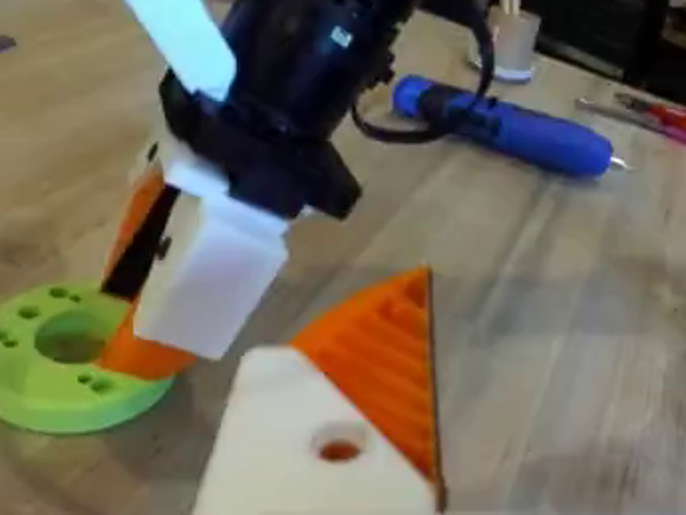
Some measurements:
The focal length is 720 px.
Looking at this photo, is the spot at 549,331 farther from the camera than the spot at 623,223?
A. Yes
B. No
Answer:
B
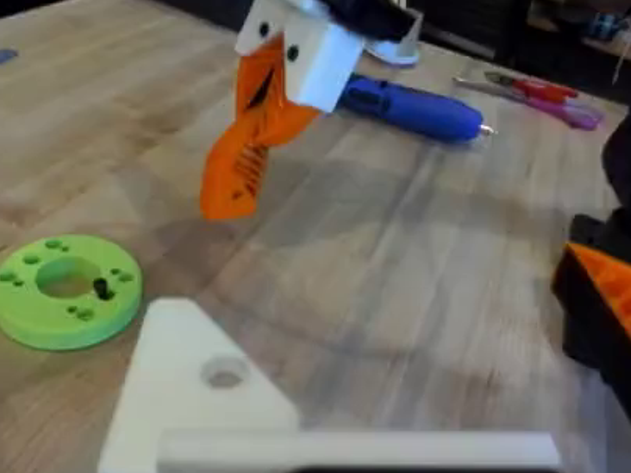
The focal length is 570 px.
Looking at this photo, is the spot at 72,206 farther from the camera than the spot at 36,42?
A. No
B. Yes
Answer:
A
